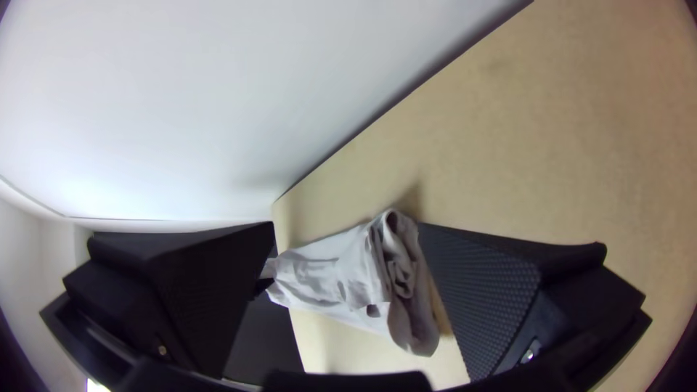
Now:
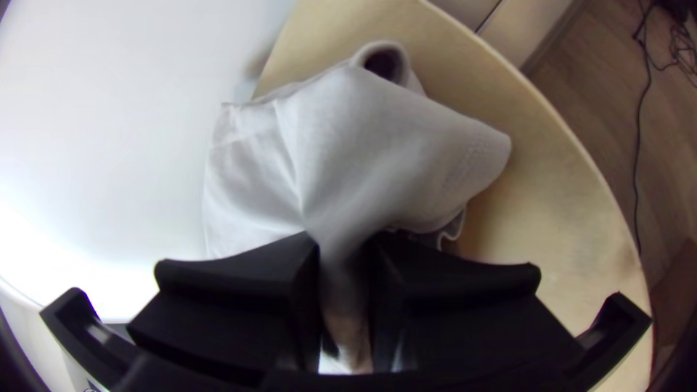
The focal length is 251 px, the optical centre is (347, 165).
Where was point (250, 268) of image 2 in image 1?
on the gripper
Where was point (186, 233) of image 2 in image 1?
[334, 115]
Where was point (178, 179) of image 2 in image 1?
[404, 23]
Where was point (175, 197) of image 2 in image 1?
[374, 51]
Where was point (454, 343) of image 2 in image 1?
on the gripper
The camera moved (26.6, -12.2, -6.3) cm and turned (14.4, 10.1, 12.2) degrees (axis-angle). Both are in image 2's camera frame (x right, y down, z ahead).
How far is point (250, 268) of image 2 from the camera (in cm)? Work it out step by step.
In image 1: it moves with the camera, so can't triangulate
Depth by eye ≈ 4.8 cm
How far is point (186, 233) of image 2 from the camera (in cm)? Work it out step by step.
In image 1: (334, 115)
Lens distortion: too large to triangulate
Depth by eye ≈ 46.5 cm
